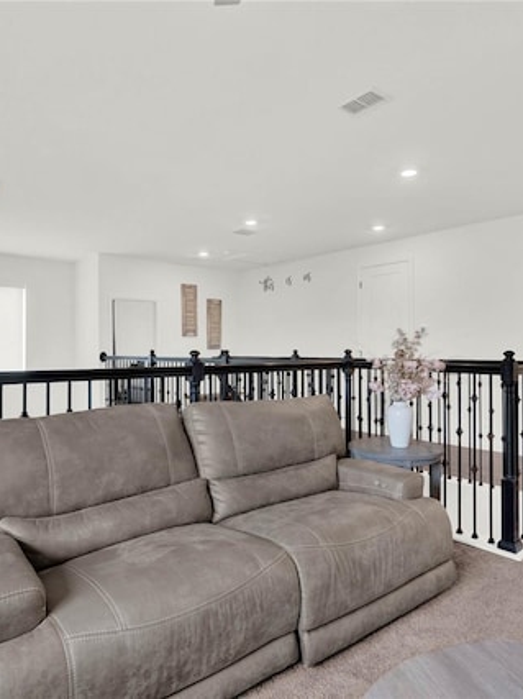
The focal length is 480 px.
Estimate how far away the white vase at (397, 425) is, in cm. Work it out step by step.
Edge pixels: (399, 401), (398, 449)
Physical size ≈ 30.3 cm
Size in the image = √((399 − 398)² + (449 − 401)²) = 48 px
Distance = focal length × physical size ÷ size in the image = 480 × 30.3 ÷ 48 = 303.0 cm
